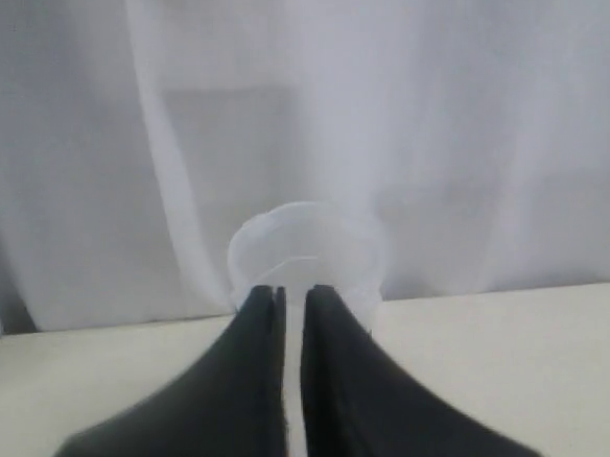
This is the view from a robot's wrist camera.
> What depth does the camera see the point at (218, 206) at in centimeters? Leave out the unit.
38.8
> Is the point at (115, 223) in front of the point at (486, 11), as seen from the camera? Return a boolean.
false
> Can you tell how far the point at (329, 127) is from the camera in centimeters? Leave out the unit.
35.3
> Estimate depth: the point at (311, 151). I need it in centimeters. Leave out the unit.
36.4
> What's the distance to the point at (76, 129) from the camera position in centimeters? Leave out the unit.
33.4
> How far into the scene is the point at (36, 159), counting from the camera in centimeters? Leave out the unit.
34.8
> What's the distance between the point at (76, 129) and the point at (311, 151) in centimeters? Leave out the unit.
15.7
